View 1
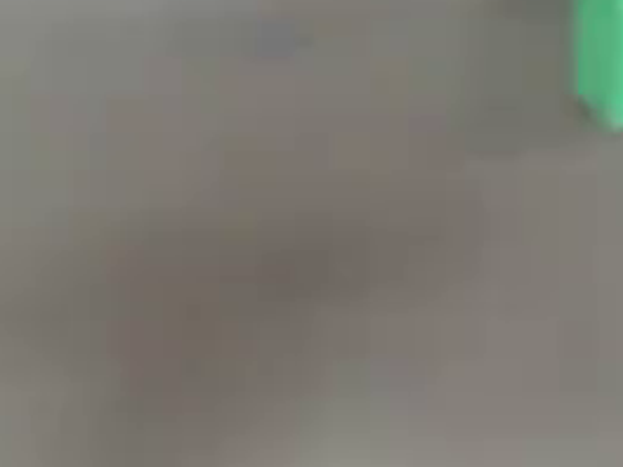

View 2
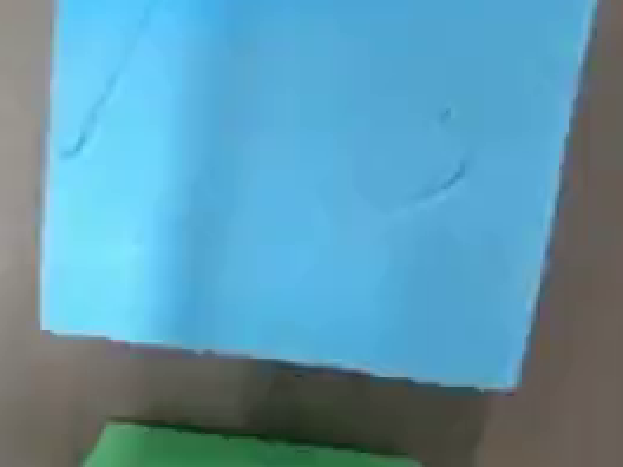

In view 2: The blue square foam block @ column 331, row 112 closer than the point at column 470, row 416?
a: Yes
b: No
a
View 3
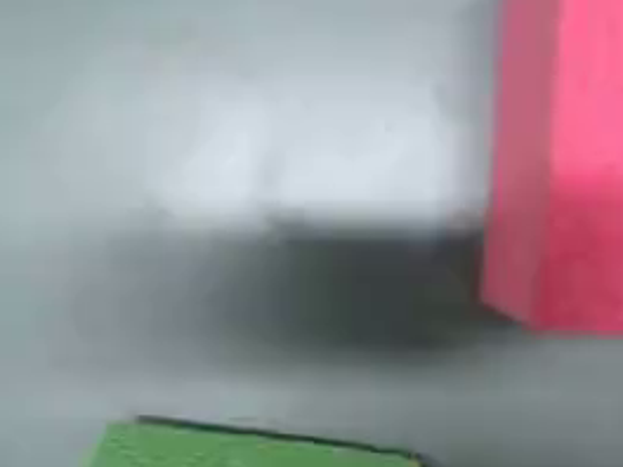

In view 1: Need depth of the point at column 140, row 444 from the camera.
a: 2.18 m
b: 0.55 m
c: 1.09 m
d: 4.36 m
b
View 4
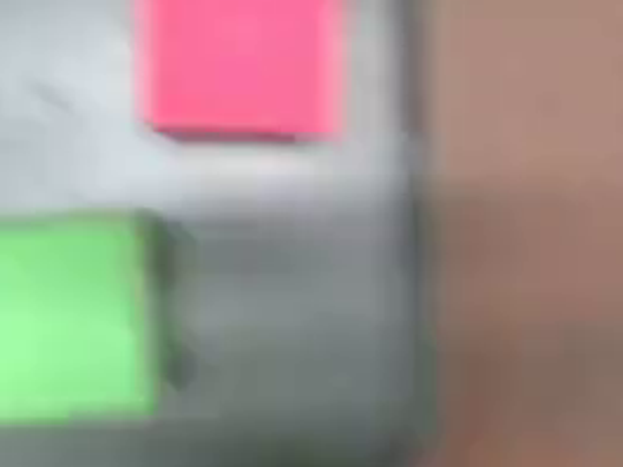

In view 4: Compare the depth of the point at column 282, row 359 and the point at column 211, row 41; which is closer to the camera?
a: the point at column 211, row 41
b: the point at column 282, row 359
a
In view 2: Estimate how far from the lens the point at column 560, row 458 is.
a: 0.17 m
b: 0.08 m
a
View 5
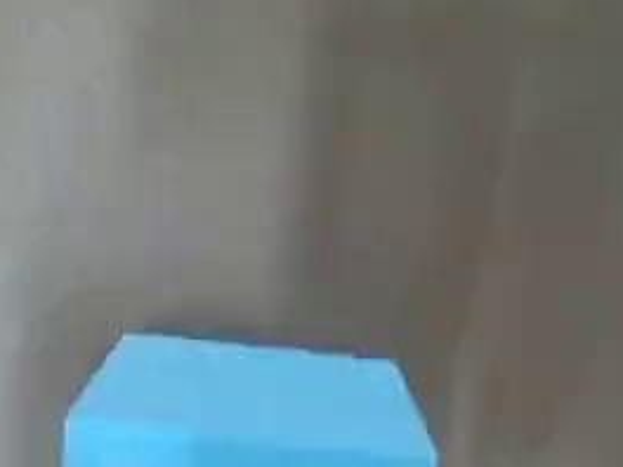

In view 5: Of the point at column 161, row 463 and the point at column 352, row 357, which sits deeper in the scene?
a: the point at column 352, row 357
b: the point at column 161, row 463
a
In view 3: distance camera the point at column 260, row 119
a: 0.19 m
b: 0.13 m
a
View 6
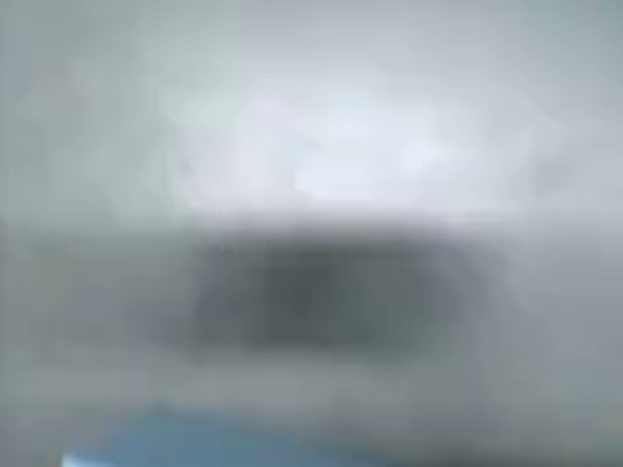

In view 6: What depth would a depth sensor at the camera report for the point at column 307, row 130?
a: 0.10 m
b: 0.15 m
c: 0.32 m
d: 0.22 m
d
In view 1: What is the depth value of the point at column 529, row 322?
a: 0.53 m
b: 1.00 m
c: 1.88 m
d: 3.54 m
a
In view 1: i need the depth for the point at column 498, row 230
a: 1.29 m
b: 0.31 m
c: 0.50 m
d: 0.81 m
c
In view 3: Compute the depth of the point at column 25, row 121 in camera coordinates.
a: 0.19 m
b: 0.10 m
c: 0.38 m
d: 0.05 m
a
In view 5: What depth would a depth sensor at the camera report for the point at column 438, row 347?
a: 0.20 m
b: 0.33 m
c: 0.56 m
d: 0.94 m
a
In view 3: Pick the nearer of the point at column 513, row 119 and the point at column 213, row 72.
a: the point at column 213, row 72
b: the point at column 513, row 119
b
